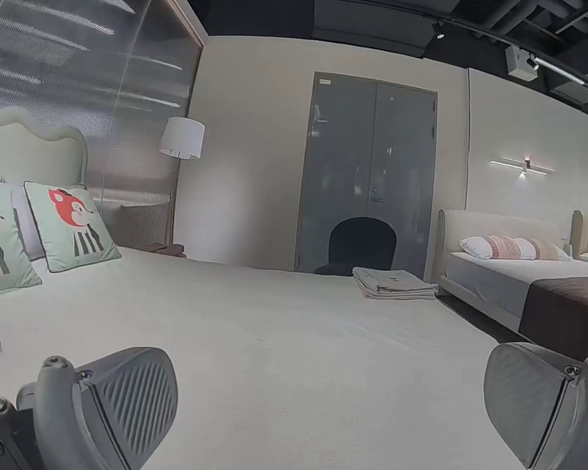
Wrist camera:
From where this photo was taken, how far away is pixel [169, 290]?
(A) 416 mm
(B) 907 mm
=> (B) 907 mm
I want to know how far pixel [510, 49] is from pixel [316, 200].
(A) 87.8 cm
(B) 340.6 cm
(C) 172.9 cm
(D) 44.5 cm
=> (B) 340.6 cm
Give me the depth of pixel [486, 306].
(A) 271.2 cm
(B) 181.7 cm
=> (B) 181.7 cm
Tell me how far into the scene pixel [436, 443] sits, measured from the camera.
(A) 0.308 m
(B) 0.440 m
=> (A) 0.308 m
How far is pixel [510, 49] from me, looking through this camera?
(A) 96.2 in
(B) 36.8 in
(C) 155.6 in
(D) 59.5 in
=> (A) 96.2 in
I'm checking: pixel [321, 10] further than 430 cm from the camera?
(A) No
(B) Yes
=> (A) No
